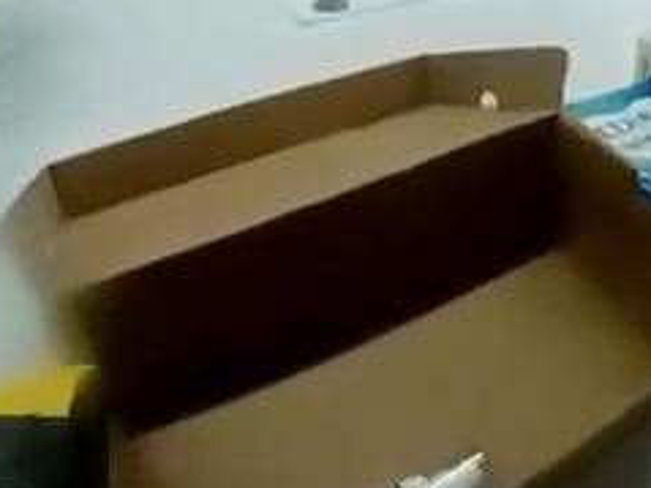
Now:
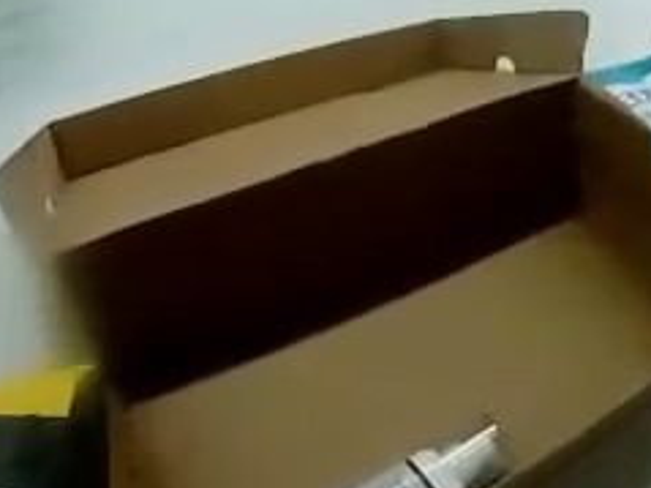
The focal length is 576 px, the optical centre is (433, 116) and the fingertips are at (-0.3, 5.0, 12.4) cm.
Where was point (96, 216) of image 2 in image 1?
[97, 260]
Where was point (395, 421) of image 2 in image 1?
[387, 449]
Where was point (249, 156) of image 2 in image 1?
[245, 196]
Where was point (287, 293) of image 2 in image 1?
[283, 327]
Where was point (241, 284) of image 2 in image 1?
[238, 321]
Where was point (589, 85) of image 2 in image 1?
[569, 120]
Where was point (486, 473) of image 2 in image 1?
out of view
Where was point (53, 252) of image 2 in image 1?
[54, 292]
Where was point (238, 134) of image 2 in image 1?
[234, 172]
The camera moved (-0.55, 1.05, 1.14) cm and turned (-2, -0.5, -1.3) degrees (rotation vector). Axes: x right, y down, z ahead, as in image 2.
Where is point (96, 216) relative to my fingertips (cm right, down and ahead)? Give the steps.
Same point in image 1: (97, 260)
Lens distortion: too large to triangulate
Depth by eye ≈ 22.9 cm
Right of the camera ≈ -15.4 cm
Down from the camera ≈ 4.6 cm
Offset = (right, down, depth) - fingertips = (-15.4, 4.6, 22.9) - (-0.3, 5.0, 12.4) = (-15.1, -0.4, 10.5) cm
If I closed now, would that point be between the fingertips? no
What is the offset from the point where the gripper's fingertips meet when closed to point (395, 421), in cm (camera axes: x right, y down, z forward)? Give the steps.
Same point in image 1: (387, 449)
Lens distortion: too large to triangulate
Depth by eye ≈ 23.9 cm
Right of the camera ≈ -1.7 cm
Down from the camera ≈ 14.1 cm
Offset = (right, down, depth) - fingertips = (-1.7, 14.1, 23.9) - (-0.3, 5.0, 12.4) = (-1.4, 9.1, 11.5) cm
If I closed now, would that point be between the fingertips? no
